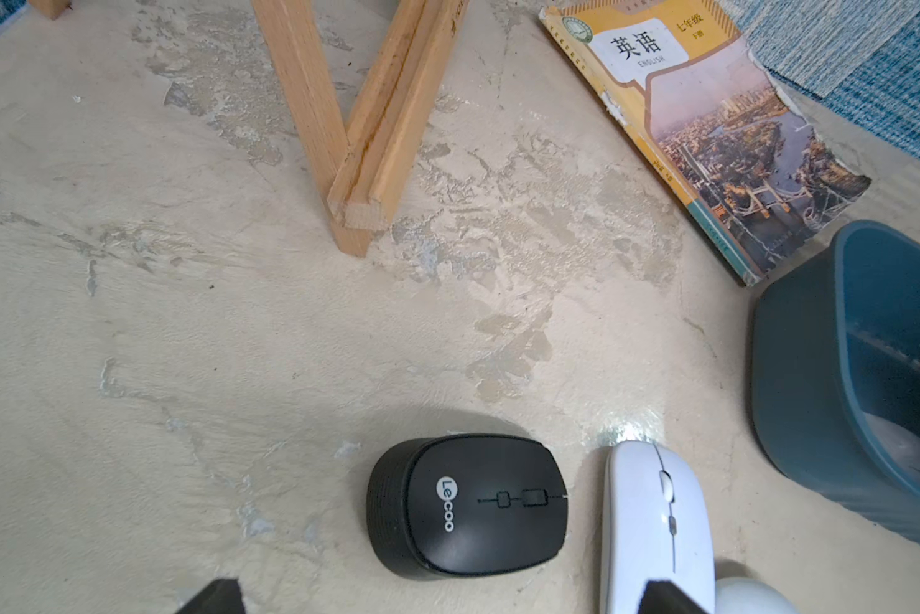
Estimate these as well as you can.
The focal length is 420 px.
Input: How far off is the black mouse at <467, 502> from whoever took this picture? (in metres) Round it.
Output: ~0.18 m
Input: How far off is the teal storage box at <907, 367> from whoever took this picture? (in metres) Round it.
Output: ~0.31 m
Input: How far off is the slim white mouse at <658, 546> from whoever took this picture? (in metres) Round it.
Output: ~0.20 m
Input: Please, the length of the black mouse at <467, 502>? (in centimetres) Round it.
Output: ~9 cm
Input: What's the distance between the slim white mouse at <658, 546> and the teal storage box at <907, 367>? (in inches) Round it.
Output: ~11 in
